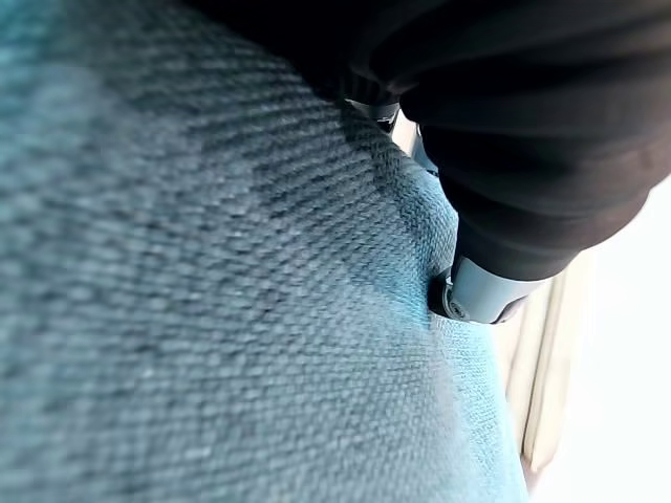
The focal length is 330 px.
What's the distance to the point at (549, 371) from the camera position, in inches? Approx. 25.3 in
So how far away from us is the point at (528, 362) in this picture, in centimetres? Approx. 66.8 cm
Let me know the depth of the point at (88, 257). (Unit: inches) Approx. 1.7 in
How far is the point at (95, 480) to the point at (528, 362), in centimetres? Approx. 76.5 cm
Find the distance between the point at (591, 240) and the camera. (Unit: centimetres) Approx. 6.2 cm
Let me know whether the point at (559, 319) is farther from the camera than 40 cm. Yes
